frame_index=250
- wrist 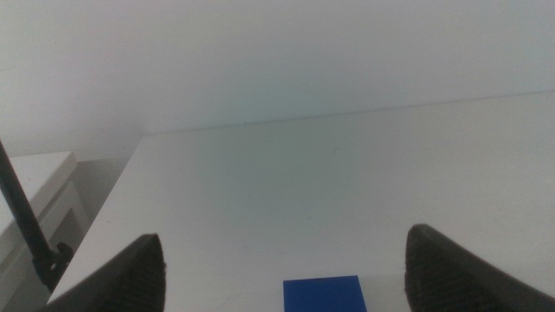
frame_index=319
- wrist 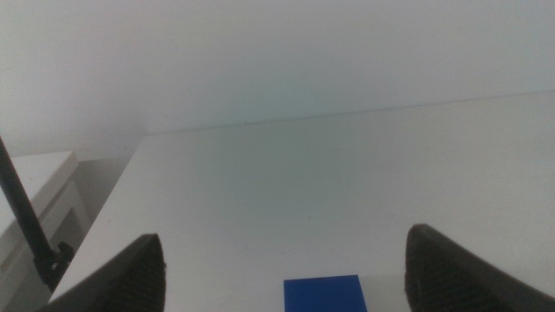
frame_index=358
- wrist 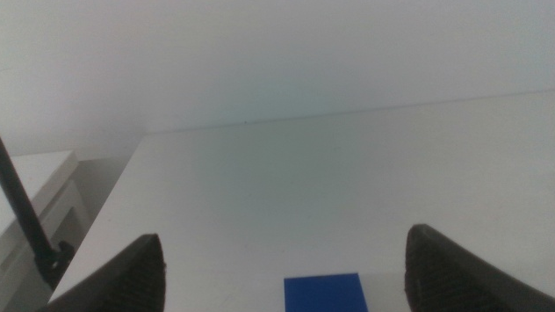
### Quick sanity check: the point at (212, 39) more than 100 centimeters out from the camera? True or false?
False

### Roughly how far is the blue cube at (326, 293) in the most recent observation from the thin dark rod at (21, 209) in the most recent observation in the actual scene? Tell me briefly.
Roughly 37.4 centimeters.

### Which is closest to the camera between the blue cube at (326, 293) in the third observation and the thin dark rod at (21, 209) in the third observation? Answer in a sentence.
The blue cube is in front.

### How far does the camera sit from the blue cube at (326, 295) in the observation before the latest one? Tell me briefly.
Somewhere near 25.6 centimeters.

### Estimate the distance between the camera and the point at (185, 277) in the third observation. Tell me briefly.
Maybe 35.8 centimeters.

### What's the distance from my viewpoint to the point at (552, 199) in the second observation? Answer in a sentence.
It's about 39.4 centimeters away.

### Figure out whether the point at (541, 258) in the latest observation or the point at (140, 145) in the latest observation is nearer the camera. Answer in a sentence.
The point at (541, 258) in the latest observation is closer.

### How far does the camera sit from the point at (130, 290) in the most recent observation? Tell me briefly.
9.5 centimeters, roughly.

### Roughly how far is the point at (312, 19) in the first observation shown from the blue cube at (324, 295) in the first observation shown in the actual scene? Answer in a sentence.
I get 40.7 centimeters.

